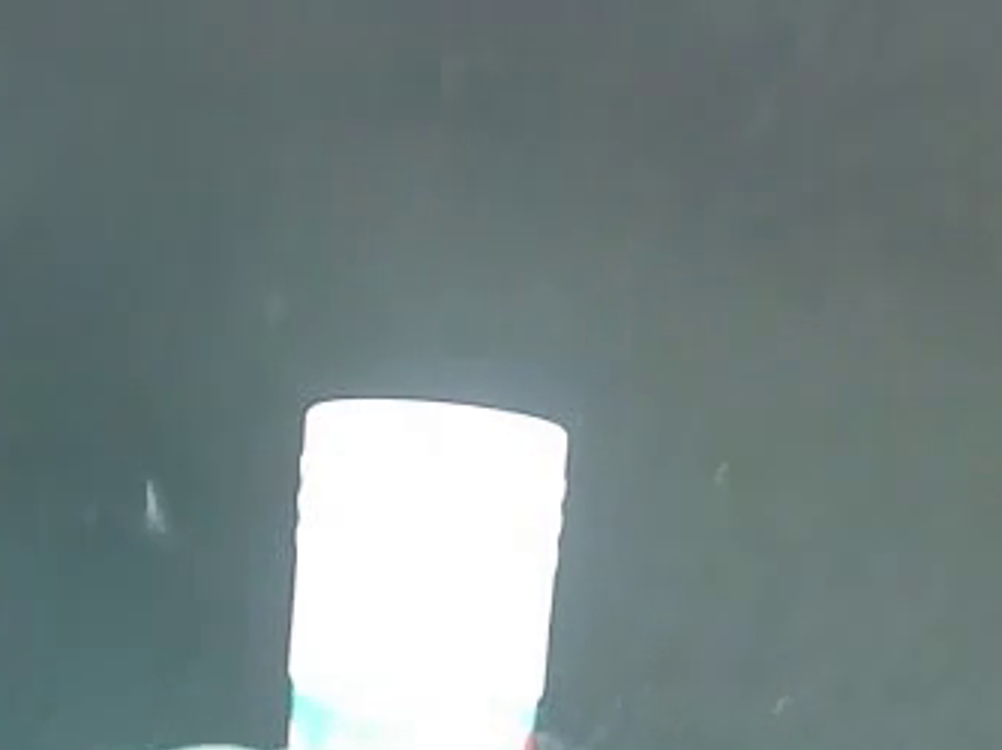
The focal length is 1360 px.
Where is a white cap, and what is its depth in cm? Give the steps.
Location: (430, 502)
Edge pixels: (299, 549), (556, 565)
Span in the image = √((556 − 299)² + (565 − 549)²) = 257 px
Physical span ≈ 2.4 cm
Depth = focal length × physical span ÷ span in the image = 1360 × 2.4 ÷ 257 = 12.7 cm
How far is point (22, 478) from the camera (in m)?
0.333
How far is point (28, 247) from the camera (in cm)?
34.9
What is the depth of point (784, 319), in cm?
30.9
